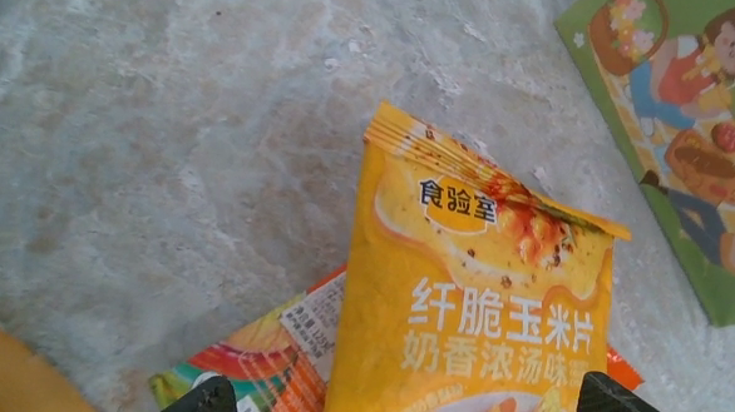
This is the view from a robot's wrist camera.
Query: Would the claim 'the orange packet at (270, 393) sits to the left of the yellow packet at (477, 329) from the camera's view' be accurate? Format: JSON
Result: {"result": "yes"}
Query: If a cover slid in from the right edge of the image, would the yellow packet at (477, 329) be hidden before or after the orange packet at (270, 393)? Format: JSON
Result: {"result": "before"}
Query: If the picture loses rows of pixels from its top, does the orange packet at (270, 393) outlast the yellow packet at (477, 329)? Format: JSON
Result: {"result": "yes"}
